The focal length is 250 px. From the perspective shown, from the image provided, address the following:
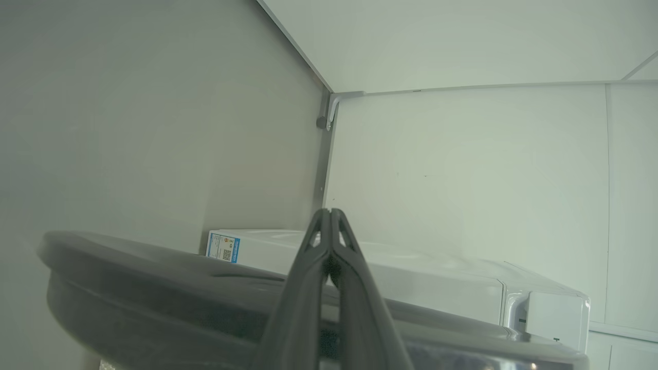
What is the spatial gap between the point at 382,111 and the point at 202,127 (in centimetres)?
78.6

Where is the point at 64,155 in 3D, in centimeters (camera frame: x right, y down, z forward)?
(-46.0, -4.0, 41.1)

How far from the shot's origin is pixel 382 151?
43.90 inches

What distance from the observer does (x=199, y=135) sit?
664 millimetres

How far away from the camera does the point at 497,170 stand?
3.010ft

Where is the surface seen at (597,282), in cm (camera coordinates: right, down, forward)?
(83.6, 32.3, 72.9)

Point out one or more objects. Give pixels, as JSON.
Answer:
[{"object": "machine", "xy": [436, 282]}, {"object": "corner post", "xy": [326, 154]}]

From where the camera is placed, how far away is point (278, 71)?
97.1 centimetres

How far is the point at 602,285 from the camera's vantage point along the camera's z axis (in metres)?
0.722

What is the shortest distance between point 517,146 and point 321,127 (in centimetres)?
84.0

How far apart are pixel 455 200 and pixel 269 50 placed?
35.46 inches

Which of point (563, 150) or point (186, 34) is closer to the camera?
point (186, 34)

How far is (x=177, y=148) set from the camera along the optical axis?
606mm

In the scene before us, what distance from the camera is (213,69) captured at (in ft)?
2.280

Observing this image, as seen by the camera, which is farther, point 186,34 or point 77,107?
point 186,34

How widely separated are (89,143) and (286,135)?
2.168 feet

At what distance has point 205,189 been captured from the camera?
68.5 centimetres
